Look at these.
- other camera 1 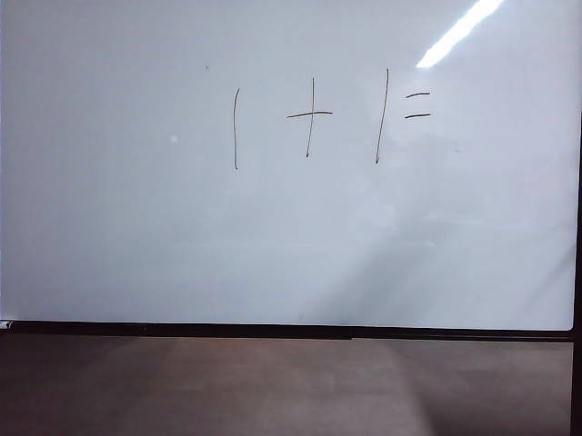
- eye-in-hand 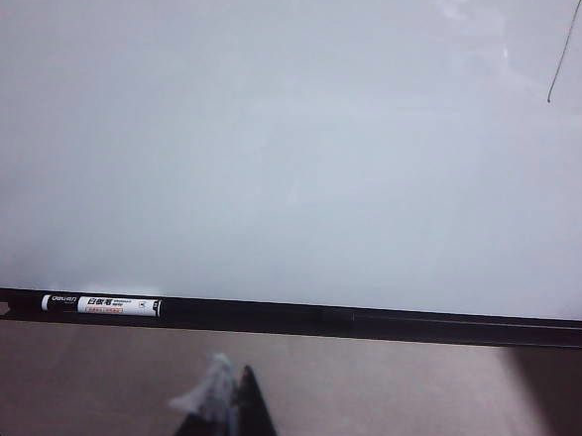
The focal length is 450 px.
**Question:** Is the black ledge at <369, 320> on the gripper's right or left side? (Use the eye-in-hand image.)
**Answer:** right

